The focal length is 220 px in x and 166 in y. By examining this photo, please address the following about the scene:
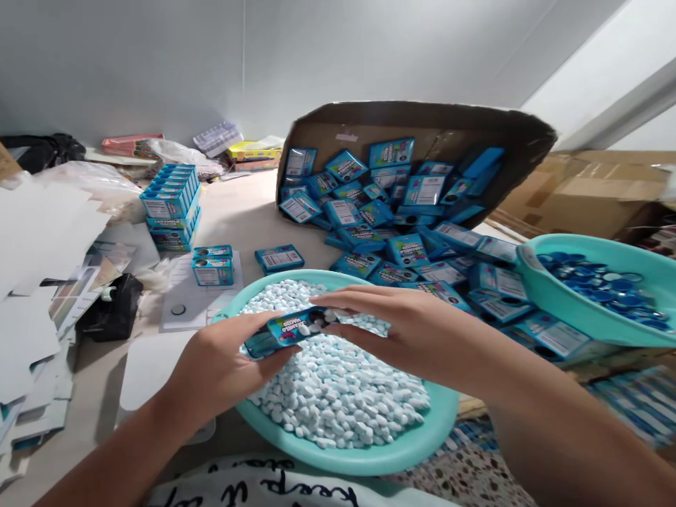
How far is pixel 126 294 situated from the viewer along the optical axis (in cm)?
30.5

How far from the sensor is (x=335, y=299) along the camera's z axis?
0.203 m

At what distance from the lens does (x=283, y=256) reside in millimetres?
517

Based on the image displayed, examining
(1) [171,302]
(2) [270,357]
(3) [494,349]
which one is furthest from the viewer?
(1) [171,302]

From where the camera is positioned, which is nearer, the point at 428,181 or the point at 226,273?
the point at 226,273

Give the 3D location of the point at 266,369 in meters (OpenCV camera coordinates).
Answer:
(-0.062, 0.142, 0.196)

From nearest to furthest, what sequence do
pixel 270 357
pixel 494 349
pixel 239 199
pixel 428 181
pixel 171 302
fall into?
pixel 494 349
pixel 270 357
pixel 171 302
pixel 428 181
pixel 239 199

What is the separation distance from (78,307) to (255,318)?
1.117 feet

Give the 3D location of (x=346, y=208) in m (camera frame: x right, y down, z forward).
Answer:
(0.017, -0.158, 0.649)

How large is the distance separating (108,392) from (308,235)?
0.601 m

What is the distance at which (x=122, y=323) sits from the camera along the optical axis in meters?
0.281

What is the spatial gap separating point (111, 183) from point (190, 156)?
1.065 ft

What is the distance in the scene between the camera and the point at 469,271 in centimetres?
65.7

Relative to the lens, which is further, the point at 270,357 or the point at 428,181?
the point at 428,181

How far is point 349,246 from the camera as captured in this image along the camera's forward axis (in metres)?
0.601

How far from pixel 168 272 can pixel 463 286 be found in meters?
0.658

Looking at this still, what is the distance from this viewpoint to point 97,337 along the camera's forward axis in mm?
258

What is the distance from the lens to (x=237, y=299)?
325 mm

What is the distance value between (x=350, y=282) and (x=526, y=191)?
1.355 meters

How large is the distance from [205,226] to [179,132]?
3.533ft

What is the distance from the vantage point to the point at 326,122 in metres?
0.627

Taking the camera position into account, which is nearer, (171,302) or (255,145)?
(171,302)

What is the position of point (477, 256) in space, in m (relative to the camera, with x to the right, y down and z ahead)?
(0.296, 0.009, 0.687)
